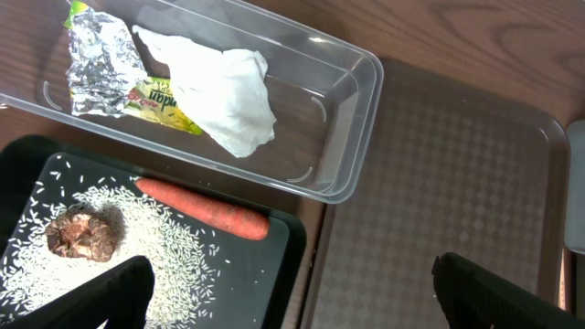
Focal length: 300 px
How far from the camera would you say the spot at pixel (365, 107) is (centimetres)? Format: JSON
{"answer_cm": 25.3}
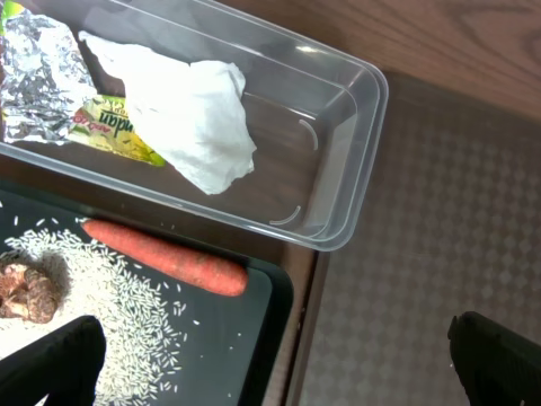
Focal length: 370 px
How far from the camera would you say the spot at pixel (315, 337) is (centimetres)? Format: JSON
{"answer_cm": 31.6}
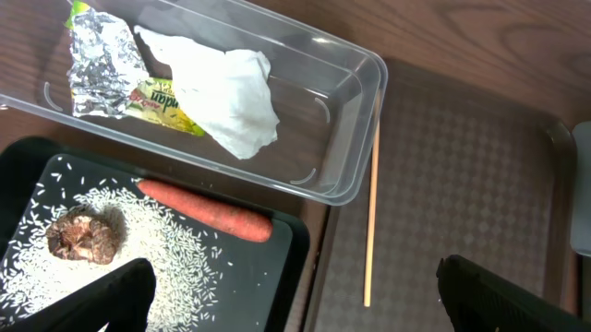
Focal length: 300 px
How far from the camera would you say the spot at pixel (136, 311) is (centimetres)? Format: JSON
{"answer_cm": 8.5}
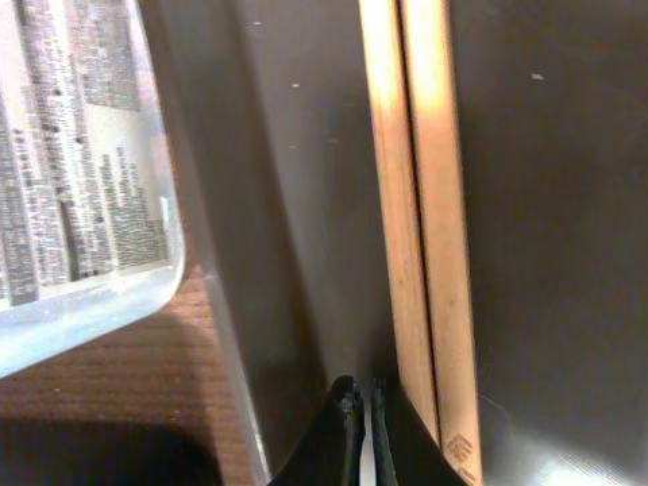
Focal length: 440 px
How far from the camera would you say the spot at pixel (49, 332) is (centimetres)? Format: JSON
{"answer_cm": 8.1}
